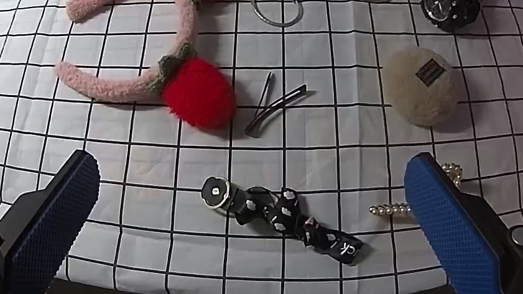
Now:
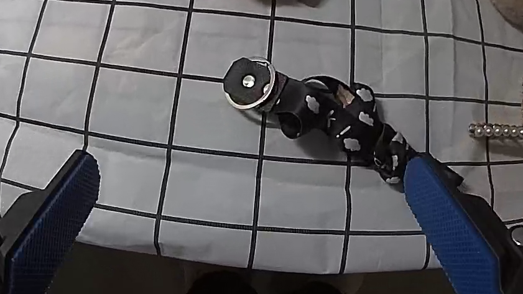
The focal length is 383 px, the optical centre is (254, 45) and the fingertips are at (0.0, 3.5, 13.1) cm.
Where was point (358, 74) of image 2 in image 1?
[288, 180]
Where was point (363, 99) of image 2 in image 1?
[287, 198]
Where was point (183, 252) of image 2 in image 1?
[183, 293]
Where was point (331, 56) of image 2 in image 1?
[270, 170]
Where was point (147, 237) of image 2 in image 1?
[161, 285]
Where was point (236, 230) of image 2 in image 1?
[213, 279]
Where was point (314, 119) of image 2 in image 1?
[255, 213]
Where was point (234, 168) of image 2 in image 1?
[211, 243]
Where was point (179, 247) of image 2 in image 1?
[180, 290]
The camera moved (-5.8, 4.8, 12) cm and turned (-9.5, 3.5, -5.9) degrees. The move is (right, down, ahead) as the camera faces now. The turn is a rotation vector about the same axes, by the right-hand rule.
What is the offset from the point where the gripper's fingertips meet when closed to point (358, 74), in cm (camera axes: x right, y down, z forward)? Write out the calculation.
In image 1: (288, 180)
Lens distortion: small
Without the rotation = (288, 180) rotated by (9.5, -3.5, 5.9) degrees = (253, 113)
Parallax in x = 253 - 358 = -105 px
Pixels from centre = 253 - 254 = -1 px
Depth = (focal length * move right - pixels from centre * move ahead) / parallax = (383 * (-5.8) - (-1) * 12) / (-105) = (-2221.4 - (-12)) / (-105) = -2209.4 / (-105) = 21.0 cm
Right of the camera ~ 5.9 cm
Down from the camera ~ 1.7 cm
Offset = (right, down, depth) - fingertips = (5.9, 1.7, 21.0) - (0.0, 3.5, 13.1) = (5.9, -1.8, 7.9) cm
Between the fingers? no
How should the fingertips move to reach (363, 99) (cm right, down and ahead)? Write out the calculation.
In image 1: (287, 198)
Lens distortion: small
Without the rotation = (287, 198) rotated by (9.5, -3.5, 5.9) degrees = (251, 129)
Parallax in x = 251 - 363 = -112 px
Pixels from centre = 251 - 254 = -3 px
Depth = (focal length * move right - pixels from centre * move ahead) / parallax = (383 * (-5.8) - (-3) * 12) / (-112) = (-2221.4 - (-36)) / (-112) = -2185.4 / (-112) = 19.5 cm
Right of the camera ~ 5.8 cm
Down from the camera ~ 2.8 cm
Offset = (right, down, depth) - fingertips = (5.8, 2.8, 19.5) - (0.0, 3.5, 13.1) = (5.8, -0.7, 6.4) cm
Between the fingers? no
